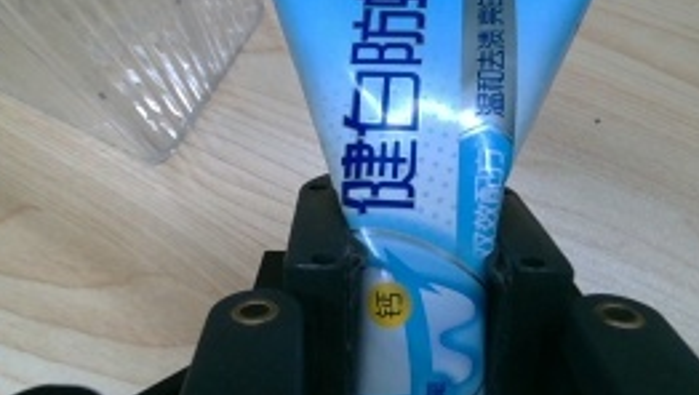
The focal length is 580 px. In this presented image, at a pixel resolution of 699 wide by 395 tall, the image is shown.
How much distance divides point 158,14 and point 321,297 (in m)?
0.12

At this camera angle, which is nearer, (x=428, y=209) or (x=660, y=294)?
(x=428, y=209)

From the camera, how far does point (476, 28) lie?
8.2 centimetres

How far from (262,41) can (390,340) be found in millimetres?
170

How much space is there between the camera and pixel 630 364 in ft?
0.21

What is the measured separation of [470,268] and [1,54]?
148mm

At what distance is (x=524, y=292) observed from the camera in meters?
0.08

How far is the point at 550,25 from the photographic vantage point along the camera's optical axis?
8.3cm

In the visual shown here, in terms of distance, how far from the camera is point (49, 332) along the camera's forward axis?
19.2 cm

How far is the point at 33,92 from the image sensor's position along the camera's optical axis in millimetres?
192

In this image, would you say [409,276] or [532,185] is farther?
[532,185]

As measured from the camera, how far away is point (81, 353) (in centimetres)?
19.0

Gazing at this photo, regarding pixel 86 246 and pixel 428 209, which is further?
pixel 86 246

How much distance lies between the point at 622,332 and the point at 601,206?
138mm

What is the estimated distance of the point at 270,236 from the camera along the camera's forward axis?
199 mm

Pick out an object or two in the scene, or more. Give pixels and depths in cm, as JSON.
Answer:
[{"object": "toothpaste tube", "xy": [433, 150], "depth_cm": 8.2}]

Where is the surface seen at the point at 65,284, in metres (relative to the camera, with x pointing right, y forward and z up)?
(-0.097, 0.198, -0.030)

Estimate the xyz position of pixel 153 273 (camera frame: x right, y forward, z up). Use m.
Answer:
(-0.066, 0.197, -0.026)
